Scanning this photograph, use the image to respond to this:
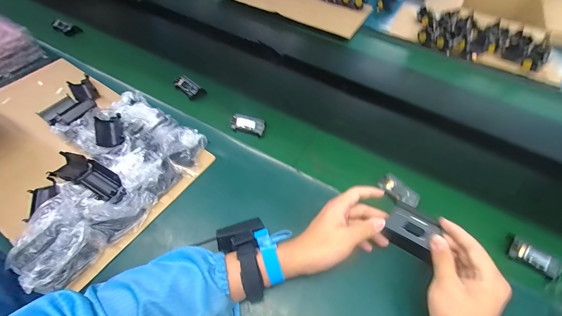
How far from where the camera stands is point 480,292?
0.940 ft

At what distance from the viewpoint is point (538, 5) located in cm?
106.3

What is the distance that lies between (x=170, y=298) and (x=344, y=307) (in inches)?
9.09

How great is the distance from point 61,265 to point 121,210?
10.0cm

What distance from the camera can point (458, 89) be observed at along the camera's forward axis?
0.804 meters

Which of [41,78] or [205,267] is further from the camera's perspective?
[41,78]

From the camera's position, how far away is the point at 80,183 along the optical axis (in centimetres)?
41.8

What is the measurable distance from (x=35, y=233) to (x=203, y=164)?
0.258 m

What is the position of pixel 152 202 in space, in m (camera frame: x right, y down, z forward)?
(-0.217, 0.075, 0.414)

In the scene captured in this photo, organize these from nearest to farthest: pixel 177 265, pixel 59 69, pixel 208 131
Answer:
pixel 177 265 < pixel 208 131 < pixel 59 69

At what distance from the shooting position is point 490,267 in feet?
0.974

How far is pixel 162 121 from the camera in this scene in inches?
19.10

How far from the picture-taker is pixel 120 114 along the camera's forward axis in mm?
493

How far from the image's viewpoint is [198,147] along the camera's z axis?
0.475 m

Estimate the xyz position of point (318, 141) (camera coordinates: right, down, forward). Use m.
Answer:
(0.081, -0.036, 0.528)

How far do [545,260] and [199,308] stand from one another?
51.6 cm

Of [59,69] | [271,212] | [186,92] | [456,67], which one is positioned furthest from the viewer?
[456,67]

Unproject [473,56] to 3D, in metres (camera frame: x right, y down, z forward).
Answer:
(0.587, -0.309, 0.749)

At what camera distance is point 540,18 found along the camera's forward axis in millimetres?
1003

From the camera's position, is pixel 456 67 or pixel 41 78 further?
pixel 456 67

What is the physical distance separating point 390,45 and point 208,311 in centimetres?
90.0

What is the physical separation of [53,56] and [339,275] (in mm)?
841

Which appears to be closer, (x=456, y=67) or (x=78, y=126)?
(x=78, y=126)
